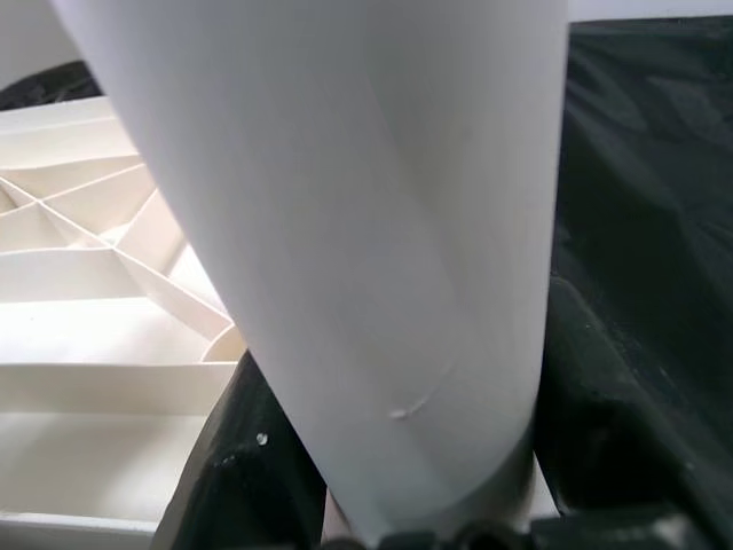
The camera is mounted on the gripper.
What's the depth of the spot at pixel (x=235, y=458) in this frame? about 57 mm
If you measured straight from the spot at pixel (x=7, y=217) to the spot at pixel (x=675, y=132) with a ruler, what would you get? about 528 mm
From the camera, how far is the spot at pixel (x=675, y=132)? about 422 mm
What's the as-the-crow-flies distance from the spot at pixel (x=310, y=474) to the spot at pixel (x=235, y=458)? about 12 mm
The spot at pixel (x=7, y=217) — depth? about 277 mm
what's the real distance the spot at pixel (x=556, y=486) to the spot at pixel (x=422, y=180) about 44 mm
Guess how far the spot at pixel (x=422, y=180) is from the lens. about 54 mm
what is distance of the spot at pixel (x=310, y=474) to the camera about 64 mm
